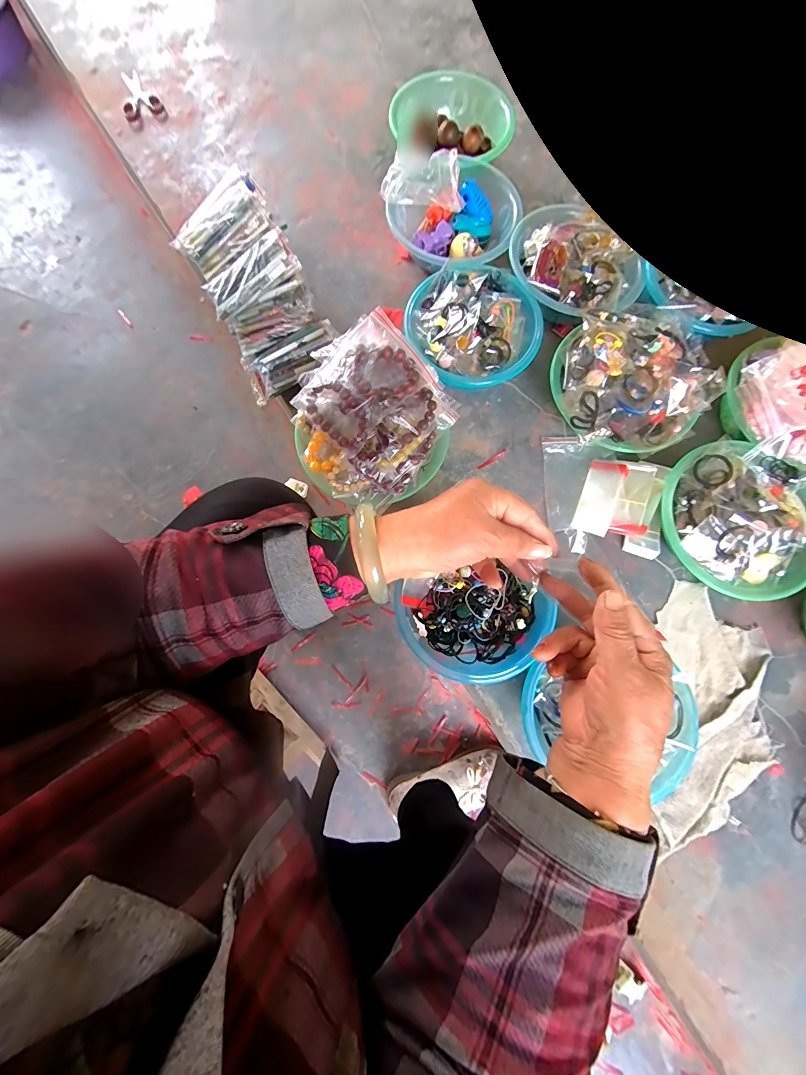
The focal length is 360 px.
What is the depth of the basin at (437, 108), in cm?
71.2
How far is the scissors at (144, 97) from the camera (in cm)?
76.0
